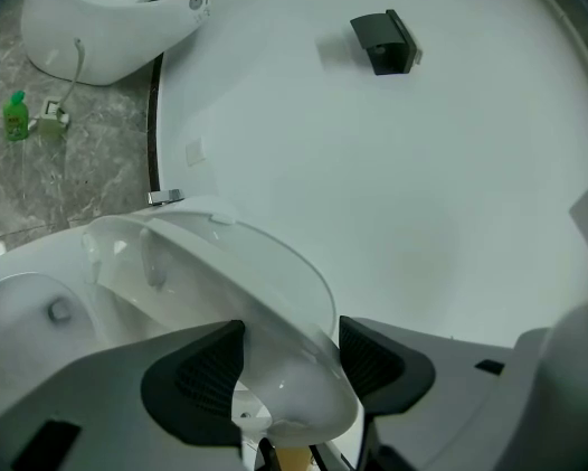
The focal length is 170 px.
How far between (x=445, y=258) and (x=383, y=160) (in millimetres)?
330

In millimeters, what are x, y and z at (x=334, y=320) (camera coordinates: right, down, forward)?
(57, 118, 218)

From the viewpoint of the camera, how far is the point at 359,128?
0.404 meters

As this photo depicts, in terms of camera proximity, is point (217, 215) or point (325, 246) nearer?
point (217, 215)

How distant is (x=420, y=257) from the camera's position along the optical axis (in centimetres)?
41.5

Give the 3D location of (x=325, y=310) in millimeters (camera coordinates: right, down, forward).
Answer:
(43, 101, 215)

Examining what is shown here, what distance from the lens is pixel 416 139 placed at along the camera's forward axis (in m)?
0.364

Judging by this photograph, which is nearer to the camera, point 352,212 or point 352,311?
point 352,212

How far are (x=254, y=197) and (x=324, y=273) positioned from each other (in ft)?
1.069

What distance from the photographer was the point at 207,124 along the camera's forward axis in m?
0.529

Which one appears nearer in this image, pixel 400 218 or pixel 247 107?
pixel 400 218

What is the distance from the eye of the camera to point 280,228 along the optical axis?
1.708 feet

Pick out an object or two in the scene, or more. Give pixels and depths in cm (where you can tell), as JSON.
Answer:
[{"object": "seat", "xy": [265, 305]}, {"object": "wall", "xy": [421, 194], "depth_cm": 38.7}]

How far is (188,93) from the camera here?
20.88 inches

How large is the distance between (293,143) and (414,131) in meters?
0.342

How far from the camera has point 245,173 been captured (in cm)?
52.0

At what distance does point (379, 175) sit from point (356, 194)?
3.23 inches

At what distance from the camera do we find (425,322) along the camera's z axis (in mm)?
434
